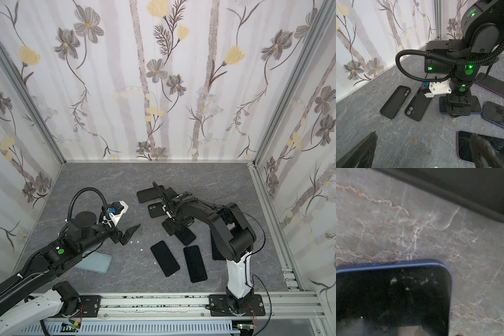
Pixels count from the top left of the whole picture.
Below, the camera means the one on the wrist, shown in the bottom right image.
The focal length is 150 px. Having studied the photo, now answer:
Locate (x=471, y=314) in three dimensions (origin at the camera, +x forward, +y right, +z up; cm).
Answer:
(10.7, 3.2, -3.9)

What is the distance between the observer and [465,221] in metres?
0.088

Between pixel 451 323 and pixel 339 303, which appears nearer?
pixel 339 303

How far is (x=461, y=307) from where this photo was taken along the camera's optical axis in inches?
4.06

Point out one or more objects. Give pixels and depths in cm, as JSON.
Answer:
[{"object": "blue-edged phone", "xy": [387, 298], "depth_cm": 8.0}]

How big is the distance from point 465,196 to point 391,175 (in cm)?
3.7

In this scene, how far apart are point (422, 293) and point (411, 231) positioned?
0.033 metres

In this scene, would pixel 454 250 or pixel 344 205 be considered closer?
pixel 344 205

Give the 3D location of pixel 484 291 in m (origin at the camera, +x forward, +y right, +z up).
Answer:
(0.104, 0.038, -0.024)

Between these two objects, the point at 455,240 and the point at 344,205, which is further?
the point at 455,240

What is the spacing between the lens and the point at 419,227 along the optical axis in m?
0.082

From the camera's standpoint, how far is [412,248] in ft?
0.276

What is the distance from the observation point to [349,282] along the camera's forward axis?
0.073 metres

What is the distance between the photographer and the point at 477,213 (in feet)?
0.289

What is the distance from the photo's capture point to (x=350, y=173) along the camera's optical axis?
6.6 centimetres

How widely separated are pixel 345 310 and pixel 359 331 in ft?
0.052

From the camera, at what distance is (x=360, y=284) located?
0.245 feet

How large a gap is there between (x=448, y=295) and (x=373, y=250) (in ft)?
0.159
